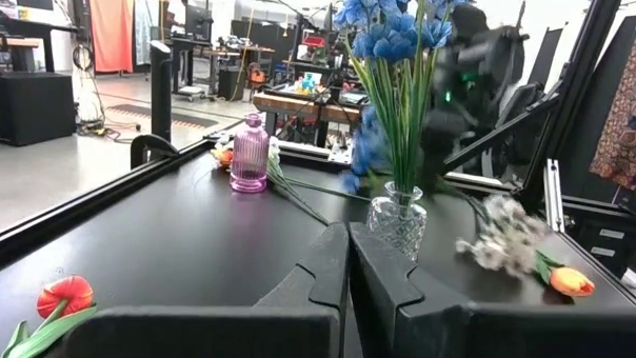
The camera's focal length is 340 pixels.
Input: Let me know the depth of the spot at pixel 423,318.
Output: 5.1 centimetres
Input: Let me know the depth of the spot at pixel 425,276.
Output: 6.9 centimetres
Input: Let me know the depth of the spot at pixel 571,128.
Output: 67.8 centimetres
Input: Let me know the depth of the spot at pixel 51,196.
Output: 223.5 centimetres
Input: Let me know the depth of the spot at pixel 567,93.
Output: 65.7 centimetres
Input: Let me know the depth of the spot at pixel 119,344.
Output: 3.4 centimetres
